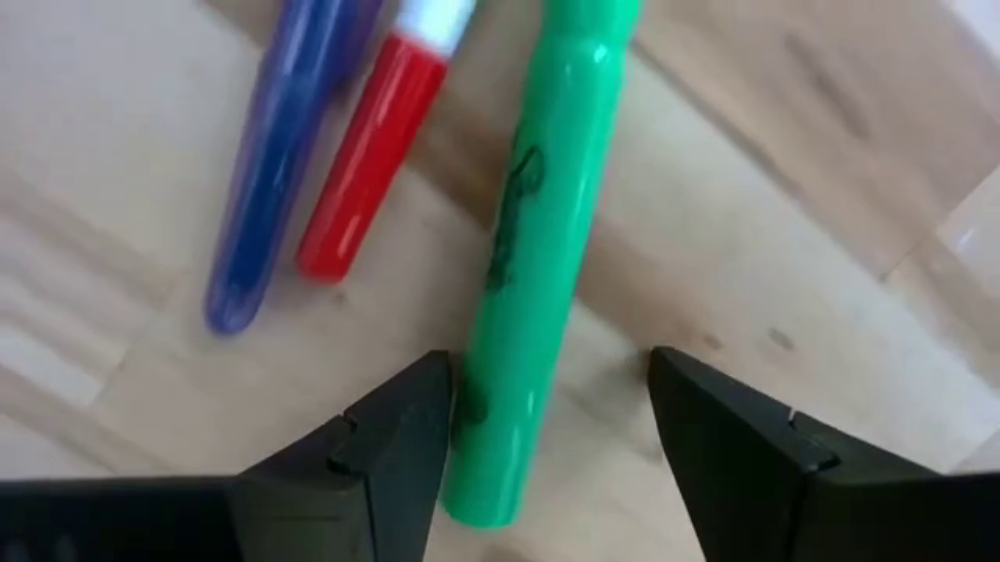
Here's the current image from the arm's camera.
Query: In a copy of this image mirrored top-to-bottom, is the green marker located at column 574, row 75 to the right or left of the red marker located at column 414, row 55?
Result: right
Query: A horizontal scan of the image sees the red marker located at column 414, row 55 before the green marker located at column 574, row 75. At which edge, left or right, does the scan finish?
Result: right
